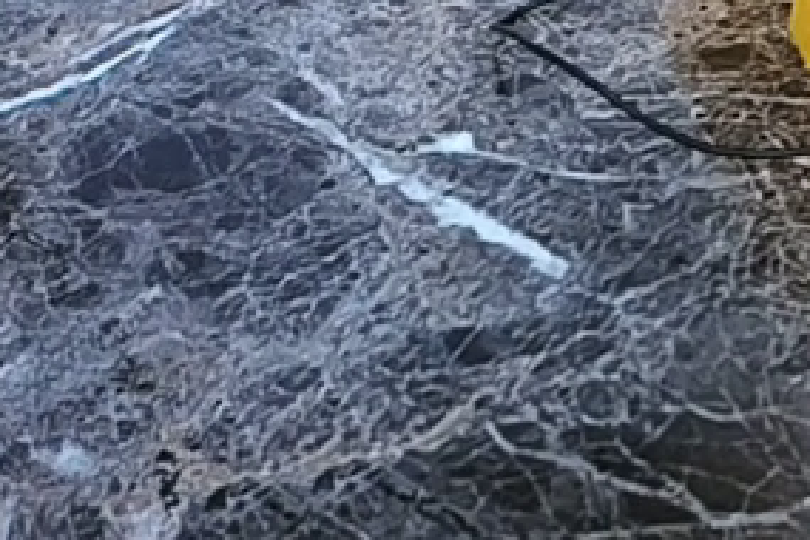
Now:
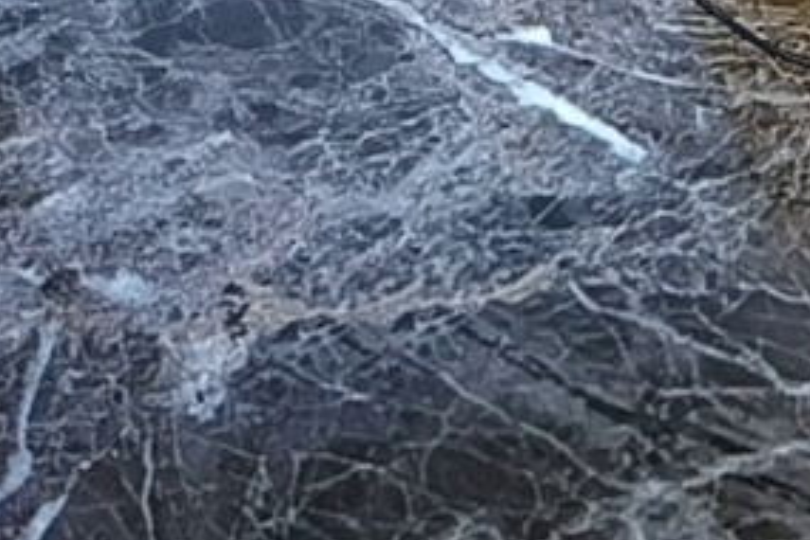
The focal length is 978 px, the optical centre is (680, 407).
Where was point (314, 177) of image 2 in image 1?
[238, 329]
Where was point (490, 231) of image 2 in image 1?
[407, 374]
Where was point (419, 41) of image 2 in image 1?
[340, 163]
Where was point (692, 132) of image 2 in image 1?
[618, 234]
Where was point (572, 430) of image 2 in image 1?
out of view
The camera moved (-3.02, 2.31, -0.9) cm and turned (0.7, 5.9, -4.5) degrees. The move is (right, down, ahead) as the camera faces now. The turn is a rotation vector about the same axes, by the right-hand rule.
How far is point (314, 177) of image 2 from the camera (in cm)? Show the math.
Same point in image 1: (238, 329)
Lens distortion: too large to triangulate
Estimated depth ~ 17.0 cm
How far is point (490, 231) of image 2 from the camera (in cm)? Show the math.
Same point in image 1: (407, 374)
Lens distortion: small
With the camera's turn undone = (407, 374) rotated by (-0.7, -5.9, 4.5) degrees = (298, 359)
Disparity in x = 298 - 490 = -192 px
Pixels from centre = 298 - 680 = -382 px
Depth = (focal length * move right - pixels from centre * move ahead) / disparity = (978 * (-3.02) - (-382) * (-0.9)) / (-192) = (-2953.56 - 343.8) / (-192) = -3297.36 / (-192) = 17.2 cm
